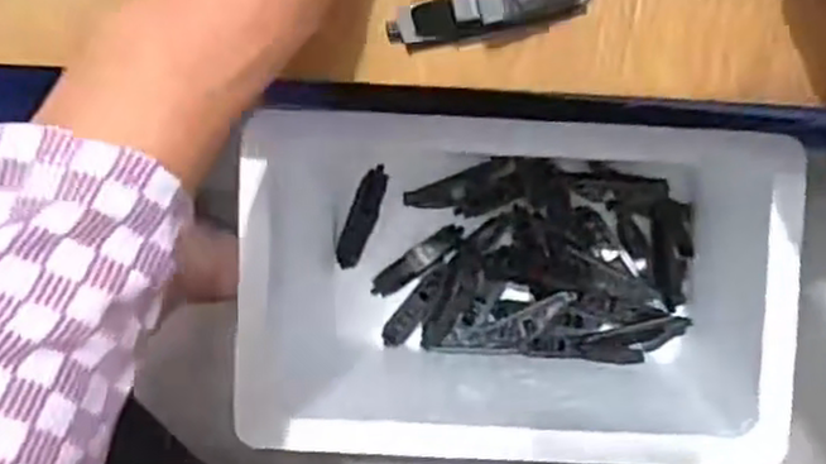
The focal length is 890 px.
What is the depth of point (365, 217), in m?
0.659
